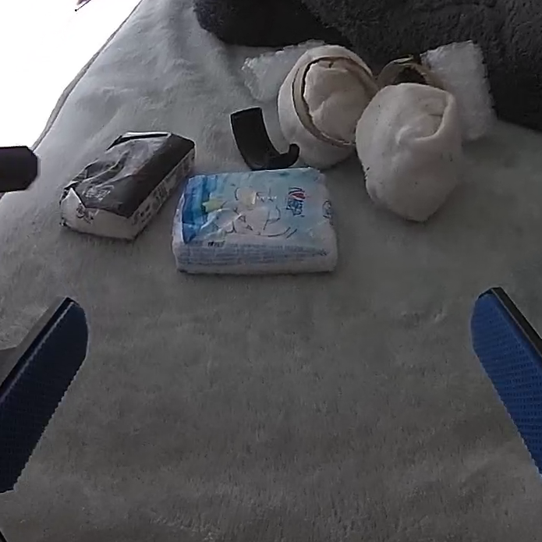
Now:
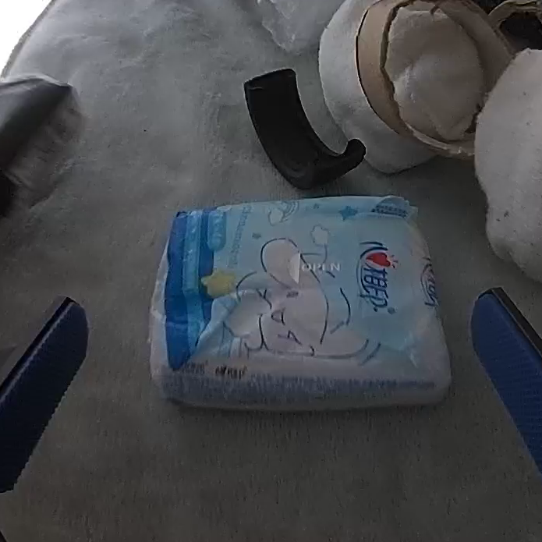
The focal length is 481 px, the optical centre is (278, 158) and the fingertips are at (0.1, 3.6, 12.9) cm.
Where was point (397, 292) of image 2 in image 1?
[307, 209]
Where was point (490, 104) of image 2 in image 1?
[364, 115]
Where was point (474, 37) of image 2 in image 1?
[362, 81]
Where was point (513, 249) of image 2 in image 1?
[376, 190]
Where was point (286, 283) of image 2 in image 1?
[248, 205]
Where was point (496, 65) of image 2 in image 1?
[371, 95]
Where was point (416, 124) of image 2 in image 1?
[327, 132]
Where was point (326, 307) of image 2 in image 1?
[267, 213]
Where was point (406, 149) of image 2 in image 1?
[327, 151]
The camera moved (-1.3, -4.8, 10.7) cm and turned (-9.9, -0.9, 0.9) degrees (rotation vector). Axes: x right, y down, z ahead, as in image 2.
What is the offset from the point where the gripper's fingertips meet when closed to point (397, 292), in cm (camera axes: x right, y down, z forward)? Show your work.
Match in image 1: (307, 209)
Lens distortion: small
Without the rotation = (307, 209) rotated by (9.9, 0.9, -0.9) degrees = (315, 125)
Parallax in y = 125 - 292 = -167 px
Pixels from centre = 125 - 158 = -33 px
Depth = (focal length * move down - pixels from centre * move ahead) / parallax = (481 * (-4.8) - (-33) * 10.7) / (-167) = (-2308.8 - (-353.1)) / (-167) = -1955.7 / (-167) = 11.7 cm
Right of the camera ~ 3.0 cm
Down from the camera ~ 3.4 cm
From the fingertips = (right, down, depth) - fingertips = (3.0, 3.4, 11.7) - (0.1, 3.6, 12.9) = (2.9, -0.2, -1.2) cm
Between the fingers? maybe
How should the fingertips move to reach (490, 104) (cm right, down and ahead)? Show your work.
Match in image 1: (364, 115)
Lens distortion: too large to triangulate
Depth ~ 12.3 cm
Right of the camera ~ 5.9 cm
Down from the camera ~ -1.5 cm
From the fingertips = (right, down, depth) - fingertips = (5.9, -1.5, 12.3) - (0.1, 3.6, 12.9) = (5.8, -5.1, -0.6) cm
Between the fingers? no
